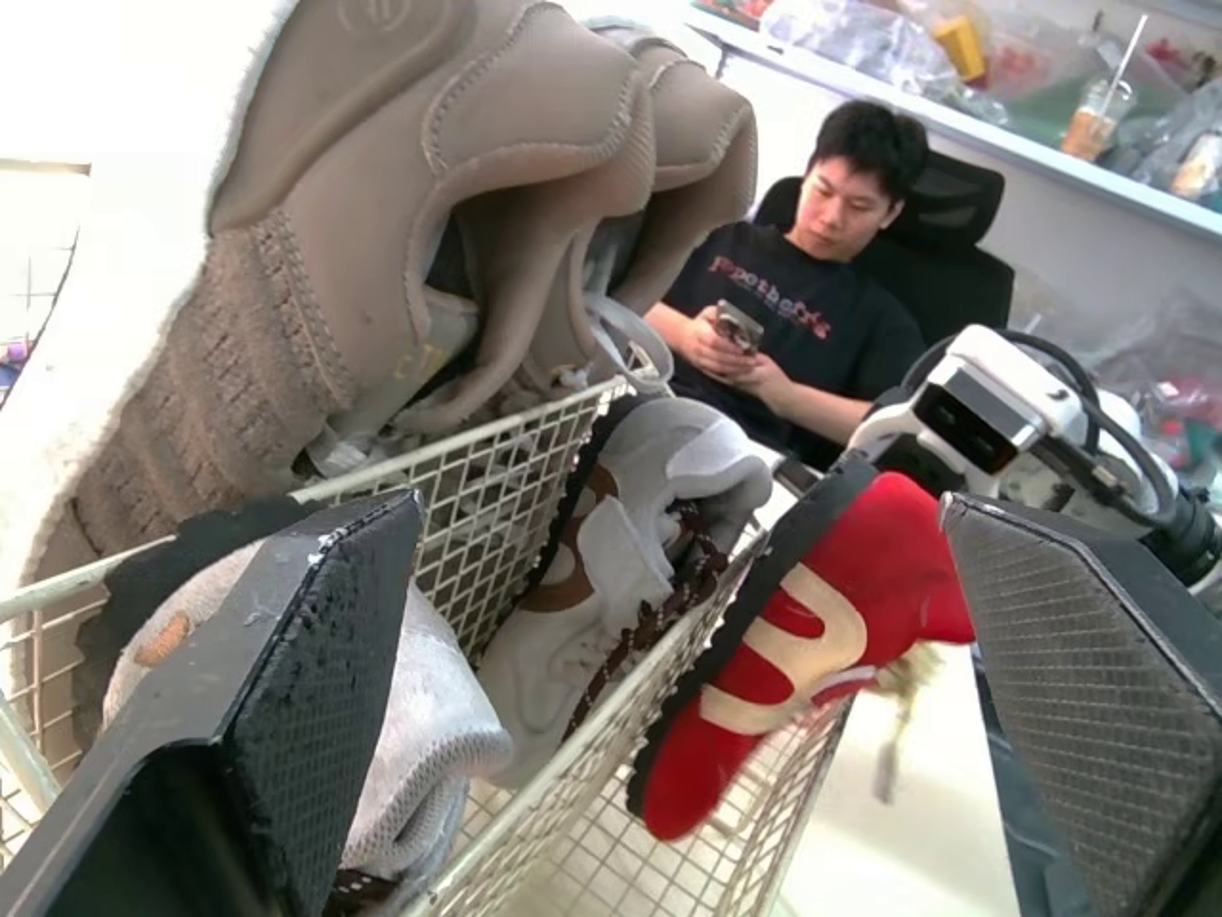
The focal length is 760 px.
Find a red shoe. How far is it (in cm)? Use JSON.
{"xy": [854, 581], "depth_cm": 24.1}
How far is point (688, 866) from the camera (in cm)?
33.6
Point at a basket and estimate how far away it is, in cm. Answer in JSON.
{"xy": [482, 516], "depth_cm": 25.4}
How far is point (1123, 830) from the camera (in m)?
0.066
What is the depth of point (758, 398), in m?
1.149
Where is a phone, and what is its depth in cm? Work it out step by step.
Position in the image: (736, 325)
Endpoints: (719, 315), (759, 342)
Size in pixels = sqrt((759 - 719)**2 + (342 - 315)**2) = 48 px
Physical size ~ 6.6 cm
Distance = focal length * physical size / size in pixels = 760 * 6.6 / 48 = 104.5 cm
